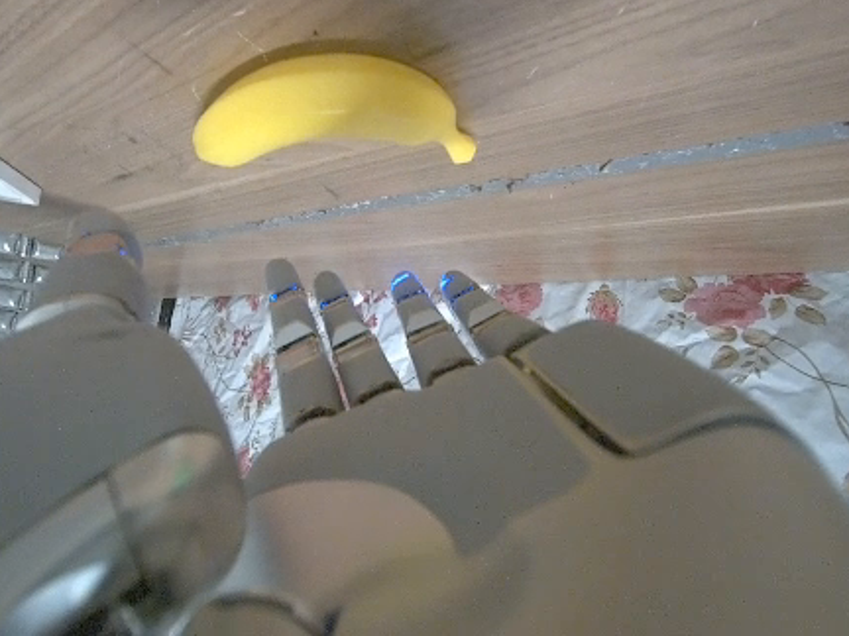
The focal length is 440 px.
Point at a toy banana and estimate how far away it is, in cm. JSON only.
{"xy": [315, 97], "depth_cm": 19.6}
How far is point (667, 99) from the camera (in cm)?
21.4
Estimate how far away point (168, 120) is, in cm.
27.8
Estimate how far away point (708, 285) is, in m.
0.445
